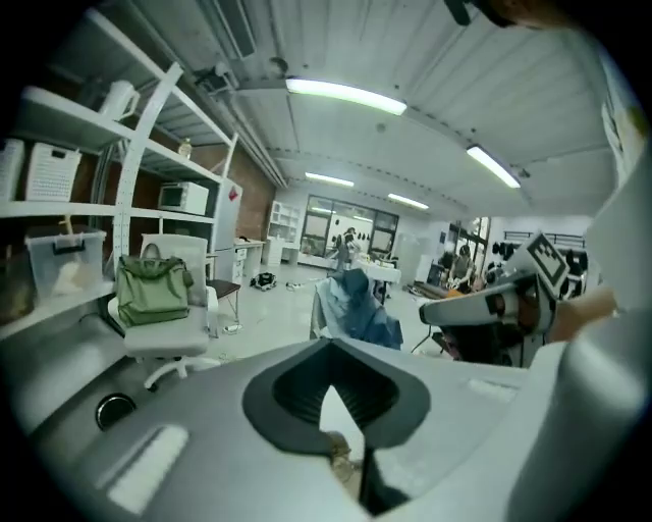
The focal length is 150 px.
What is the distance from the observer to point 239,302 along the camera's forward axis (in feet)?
5.980

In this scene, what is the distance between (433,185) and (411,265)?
2.654m

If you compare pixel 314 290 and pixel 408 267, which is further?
pixel 408 267

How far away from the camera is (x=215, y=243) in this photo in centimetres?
145.4

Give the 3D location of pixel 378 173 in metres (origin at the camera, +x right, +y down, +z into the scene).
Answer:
(1.162, -2.063, 3.174)

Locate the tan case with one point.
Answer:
[340, 456]

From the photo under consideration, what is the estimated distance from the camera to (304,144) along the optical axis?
8.684ft

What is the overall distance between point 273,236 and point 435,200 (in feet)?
15.286

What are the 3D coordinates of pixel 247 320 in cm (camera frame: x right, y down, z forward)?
(-87.8, 62.5, 150.0)

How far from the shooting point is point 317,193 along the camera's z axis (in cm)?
448.4

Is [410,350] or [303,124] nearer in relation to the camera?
[410,350]

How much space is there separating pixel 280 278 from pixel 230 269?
50.97 inches

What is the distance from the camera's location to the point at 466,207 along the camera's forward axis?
336.4 cm

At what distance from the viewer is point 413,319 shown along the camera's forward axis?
234.6 cm

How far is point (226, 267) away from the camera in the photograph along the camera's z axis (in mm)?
1882

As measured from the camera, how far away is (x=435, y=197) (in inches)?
130.36

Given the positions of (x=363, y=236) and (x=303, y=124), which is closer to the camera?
(x=303, y=124)

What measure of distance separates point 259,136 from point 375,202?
3.595 metres
